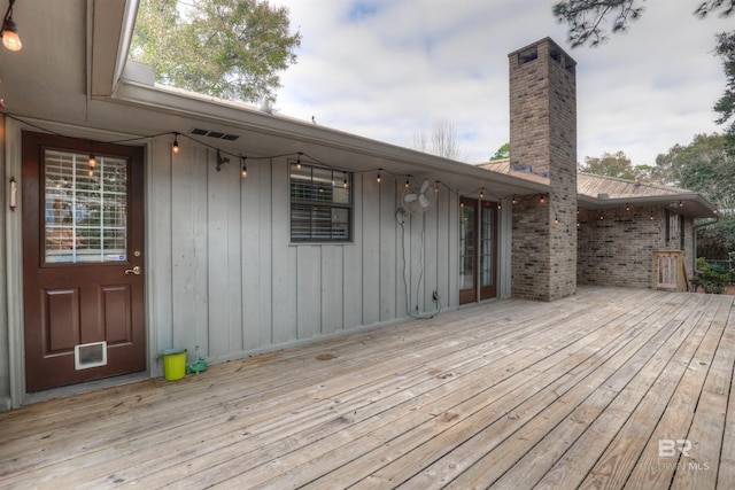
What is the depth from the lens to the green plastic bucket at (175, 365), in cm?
297.9
